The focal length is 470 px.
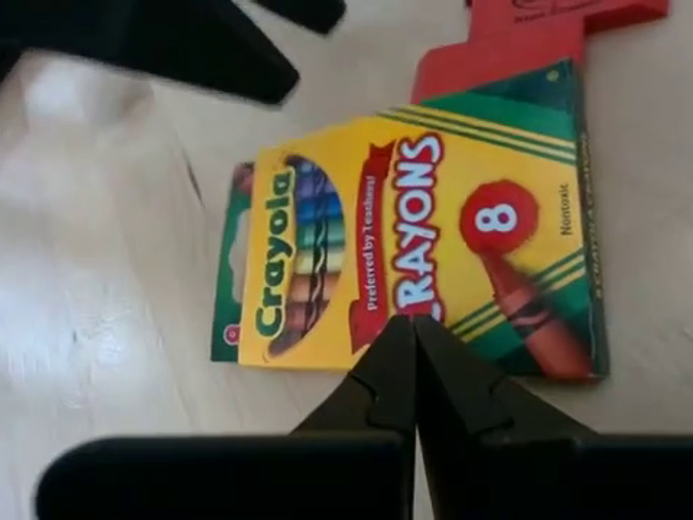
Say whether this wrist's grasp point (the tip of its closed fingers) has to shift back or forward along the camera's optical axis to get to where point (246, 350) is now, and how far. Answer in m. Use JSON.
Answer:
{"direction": "forward", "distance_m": 0.022}

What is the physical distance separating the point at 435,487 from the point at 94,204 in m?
0.200

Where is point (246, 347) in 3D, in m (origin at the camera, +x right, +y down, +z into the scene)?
(-0.027, 0.024, 0.130)

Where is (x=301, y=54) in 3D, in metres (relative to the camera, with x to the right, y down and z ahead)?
(-0.016, -0.074, 0.170)

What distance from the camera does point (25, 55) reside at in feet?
1.103

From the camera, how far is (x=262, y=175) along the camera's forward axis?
0.468ft

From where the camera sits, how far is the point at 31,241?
0.803 ft

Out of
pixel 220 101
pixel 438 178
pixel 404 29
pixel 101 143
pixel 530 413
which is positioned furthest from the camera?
pixel 101 143

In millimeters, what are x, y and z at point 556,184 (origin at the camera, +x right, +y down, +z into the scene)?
(44, -16, 95)

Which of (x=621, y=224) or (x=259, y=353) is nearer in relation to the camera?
(x=621, y=224)

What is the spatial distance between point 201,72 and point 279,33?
85 mm

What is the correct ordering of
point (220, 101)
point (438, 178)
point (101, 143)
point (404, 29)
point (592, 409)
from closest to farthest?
point (592, 409)
point (438, 178)
point (404, 29)
point (220, 101)
point (101, 143)

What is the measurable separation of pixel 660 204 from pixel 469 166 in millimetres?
40

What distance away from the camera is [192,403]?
0.149 metres

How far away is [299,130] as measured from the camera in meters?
0.159

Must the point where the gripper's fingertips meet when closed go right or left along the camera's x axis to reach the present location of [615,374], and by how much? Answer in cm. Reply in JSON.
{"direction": "right", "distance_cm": 3.5}

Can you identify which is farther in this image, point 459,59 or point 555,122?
point 459,59

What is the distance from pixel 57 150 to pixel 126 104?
0.059m

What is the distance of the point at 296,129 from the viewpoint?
160 mm

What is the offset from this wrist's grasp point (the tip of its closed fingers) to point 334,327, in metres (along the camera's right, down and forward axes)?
(-0.019, -0.002, 0.005)

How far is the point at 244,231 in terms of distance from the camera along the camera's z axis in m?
0.142

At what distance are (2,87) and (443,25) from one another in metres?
0.345

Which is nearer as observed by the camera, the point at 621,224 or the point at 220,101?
the point at 621,224

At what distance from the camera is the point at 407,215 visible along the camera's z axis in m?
0.110

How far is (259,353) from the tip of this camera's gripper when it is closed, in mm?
44

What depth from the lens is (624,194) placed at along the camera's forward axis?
0.315 feet

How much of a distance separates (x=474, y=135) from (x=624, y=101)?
34mm
